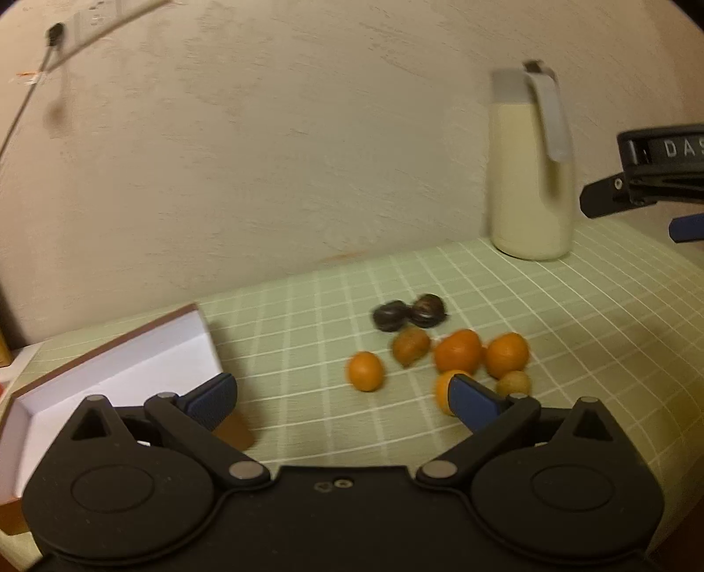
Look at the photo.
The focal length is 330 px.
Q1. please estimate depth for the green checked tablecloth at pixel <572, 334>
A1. 26.5 cm

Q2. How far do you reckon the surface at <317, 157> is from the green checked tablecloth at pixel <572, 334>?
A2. 39.1 cm

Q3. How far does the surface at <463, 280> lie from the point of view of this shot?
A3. 39.1 cm

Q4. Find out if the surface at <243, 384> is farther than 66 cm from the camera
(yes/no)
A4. no

